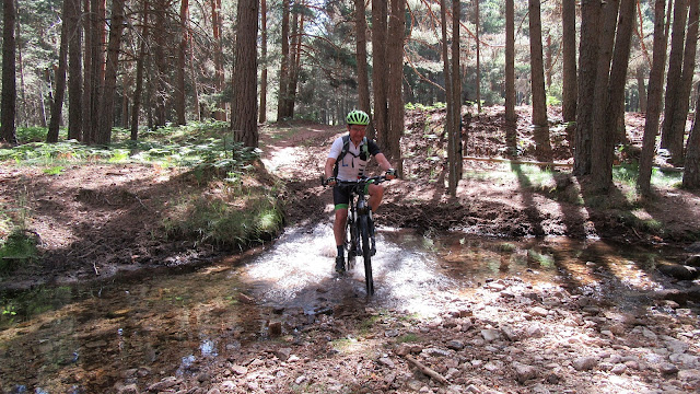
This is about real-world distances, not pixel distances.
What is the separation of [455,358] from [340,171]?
10.0 ft

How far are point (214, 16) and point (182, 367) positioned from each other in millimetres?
19729

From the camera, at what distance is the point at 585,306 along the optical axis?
14.7ft

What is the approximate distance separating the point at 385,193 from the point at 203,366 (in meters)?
8.50

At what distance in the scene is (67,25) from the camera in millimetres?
15211

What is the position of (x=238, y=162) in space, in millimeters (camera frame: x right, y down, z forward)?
(-2546, -790, 9352)

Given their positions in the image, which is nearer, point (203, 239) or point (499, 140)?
point (203, 239)

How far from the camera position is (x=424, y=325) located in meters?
4.05

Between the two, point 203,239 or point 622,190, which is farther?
point 622,190

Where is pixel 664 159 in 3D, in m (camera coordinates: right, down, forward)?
(9.17, -1.10, 11.89)

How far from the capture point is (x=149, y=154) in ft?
33.4

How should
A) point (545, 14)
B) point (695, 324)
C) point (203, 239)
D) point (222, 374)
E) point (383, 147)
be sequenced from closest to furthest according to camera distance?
point (222, 374)
point (695, 324)
point (203, 239)
point (383, 147)
point (545, 14)

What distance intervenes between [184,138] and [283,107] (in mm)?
9086

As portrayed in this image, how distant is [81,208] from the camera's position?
23.2 feet

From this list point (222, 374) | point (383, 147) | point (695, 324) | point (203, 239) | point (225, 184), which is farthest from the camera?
point (383, 147)

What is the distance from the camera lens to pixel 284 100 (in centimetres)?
2489

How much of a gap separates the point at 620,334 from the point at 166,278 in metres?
5.49

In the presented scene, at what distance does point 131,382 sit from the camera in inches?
124

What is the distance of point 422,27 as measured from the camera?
54.9 feet

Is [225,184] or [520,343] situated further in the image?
[225,184]

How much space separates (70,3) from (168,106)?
12.3 meters

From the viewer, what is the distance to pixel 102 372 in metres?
3.29

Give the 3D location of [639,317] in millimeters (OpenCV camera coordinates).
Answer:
(2976, 1243, 4195)
